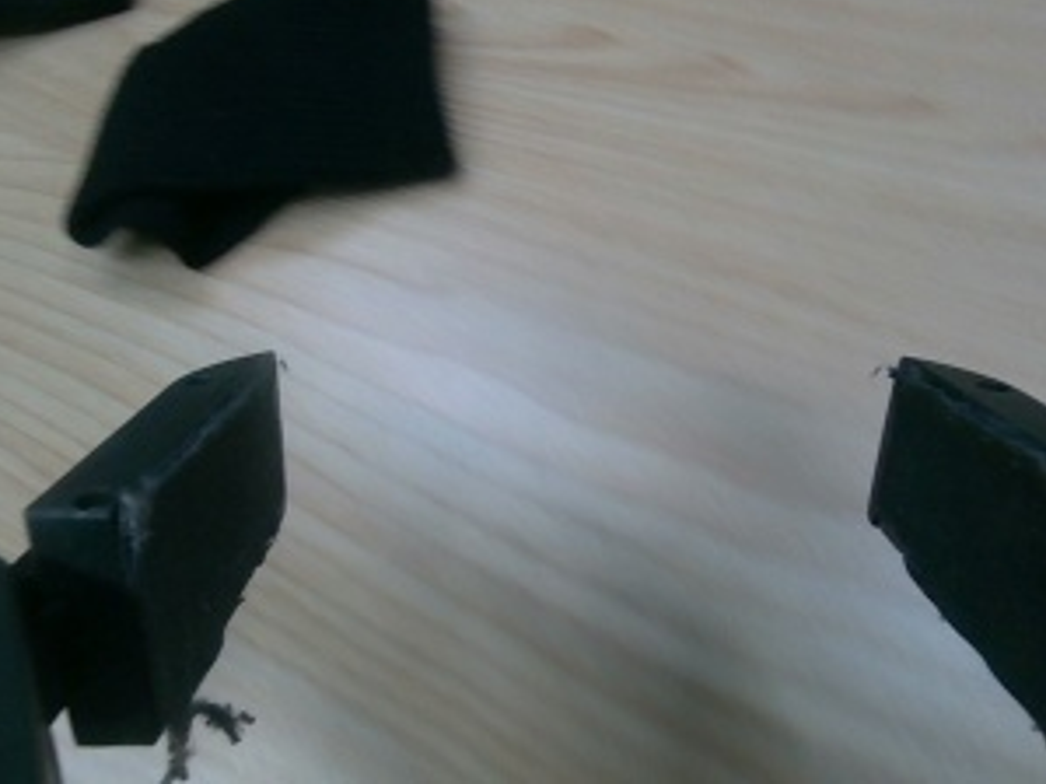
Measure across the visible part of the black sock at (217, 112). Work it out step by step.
Physical size: about 9.4 cm
Edge pixels: (91, 159), (432, 32)
Size in the image = sqrt((432 - 91)^2 + (159 - 32)^2) = 364 px
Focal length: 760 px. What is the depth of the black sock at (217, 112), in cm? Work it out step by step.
Depth = focal length * physical size / size in the image = 760 * 9.4 / 364 = 19.6 cm
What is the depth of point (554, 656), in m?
0.132
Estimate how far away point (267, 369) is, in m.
0.092
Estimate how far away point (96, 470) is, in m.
0.068
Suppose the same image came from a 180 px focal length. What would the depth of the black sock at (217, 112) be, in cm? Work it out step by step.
Depth = focal length * physical size / size in the image = 180 * 9.4 / 364 = 4.6 cm
